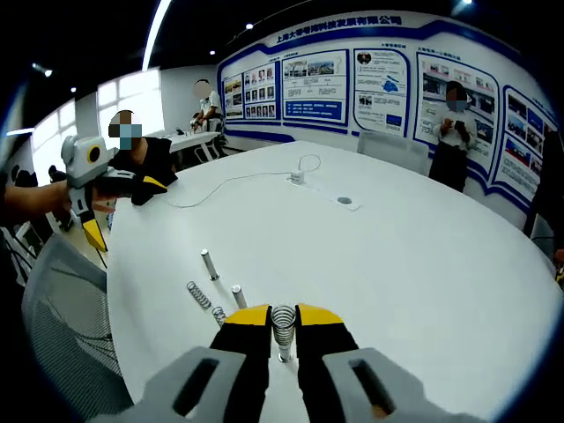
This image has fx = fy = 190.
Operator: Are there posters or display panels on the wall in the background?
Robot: Yes, there are several blue and white display panels on the wall.
Operator: Say how far point (196,122) is from the pin seen at (284,355). Report lengths in feet.
Robot: 10.2 feet
Operator: Point (298,115) is how far from the camera? Report lengths in feet.
Robot: 8.2 feet
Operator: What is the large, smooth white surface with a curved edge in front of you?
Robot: It is a white table.
Operator: I'd like the distance from the camera to point (411,350). Report lengths in feet.
Robot: 0.5 feet
Operator: Which is closest to the camera between the pin seen at (284,355) and point (176,80)?
Robot: The pin seen at (284,355)
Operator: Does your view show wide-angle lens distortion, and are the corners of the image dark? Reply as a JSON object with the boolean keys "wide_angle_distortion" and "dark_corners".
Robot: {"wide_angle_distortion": true, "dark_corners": true}
